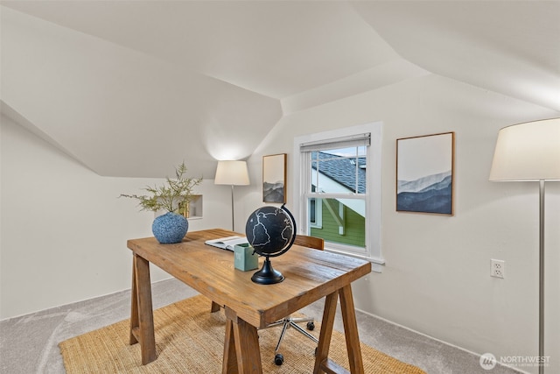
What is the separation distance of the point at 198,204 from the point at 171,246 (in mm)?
2021

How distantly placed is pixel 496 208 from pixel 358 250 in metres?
1.20

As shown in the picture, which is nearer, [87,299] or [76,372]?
[76,372]

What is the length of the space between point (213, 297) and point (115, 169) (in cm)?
245

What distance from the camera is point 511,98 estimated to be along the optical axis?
167 cm

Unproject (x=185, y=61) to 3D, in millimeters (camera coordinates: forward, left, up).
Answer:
(2090, 772, 1027)

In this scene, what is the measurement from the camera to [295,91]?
2771mm

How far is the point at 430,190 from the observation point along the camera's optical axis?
201 centimetres

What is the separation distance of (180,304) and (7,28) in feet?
8.26

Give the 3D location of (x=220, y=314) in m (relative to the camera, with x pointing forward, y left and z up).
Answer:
(2.42, 0.56, -1.20)

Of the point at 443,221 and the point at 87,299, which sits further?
the point at 87,299

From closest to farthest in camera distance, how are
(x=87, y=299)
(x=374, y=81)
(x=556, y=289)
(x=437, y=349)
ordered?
(x=556, y=289) → (x=437, y=349) → (x=374, y=81) → (x=87, y=299)

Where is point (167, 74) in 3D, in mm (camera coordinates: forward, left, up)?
(2193, 969, 972)

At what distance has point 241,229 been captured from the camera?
12.8 ft

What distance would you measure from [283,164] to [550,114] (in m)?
2.28

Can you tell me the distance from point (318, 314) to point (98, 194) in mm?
2662

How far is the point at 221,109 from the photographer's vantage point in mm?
2816

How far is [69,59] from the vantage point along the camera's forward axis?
1831 mm

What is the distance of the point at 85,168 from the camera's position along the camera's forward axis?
107 inches

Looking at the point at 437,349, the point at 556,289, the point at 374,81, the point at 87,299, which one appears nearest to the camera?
the point at 556,289

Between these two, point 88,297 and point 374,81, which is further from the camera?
point 88,297

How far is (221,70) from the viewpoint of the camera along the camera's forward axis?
226 centimetres

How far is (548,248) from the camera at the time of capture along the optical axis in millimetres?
1576
